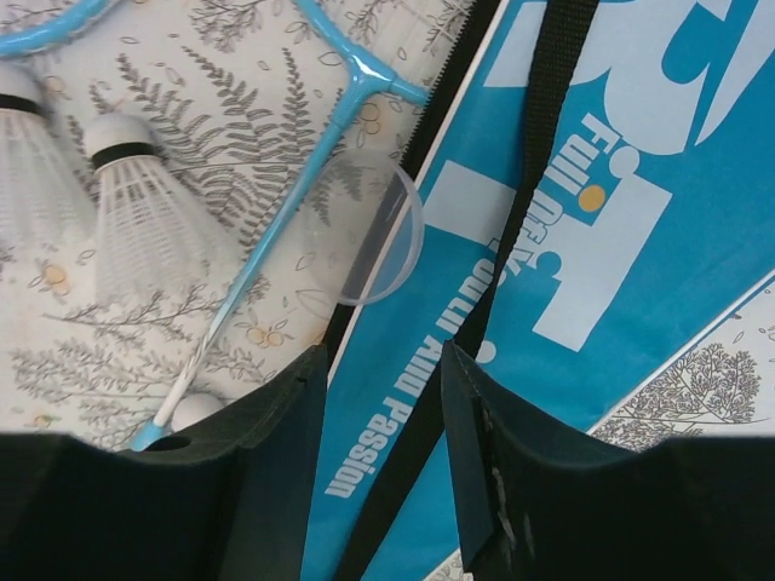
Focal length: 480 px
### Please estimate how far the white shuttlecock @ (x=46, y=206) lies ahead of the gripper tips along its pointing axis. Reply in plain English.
I'd say 9.6 cm.

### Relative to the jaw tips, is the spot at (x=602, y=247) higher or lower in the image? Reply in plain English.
The spot at (x=602, y=247) is higher in the image.

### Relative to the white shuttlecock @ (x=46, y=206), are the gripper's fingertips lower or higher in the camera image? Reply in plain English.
In the camera image, the gripper's fingertips appear lower than the white shuttlecock @ (x=46, y=206).

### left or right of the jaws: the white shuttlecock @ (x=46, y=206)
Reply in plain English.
Left, as far as I can tell.

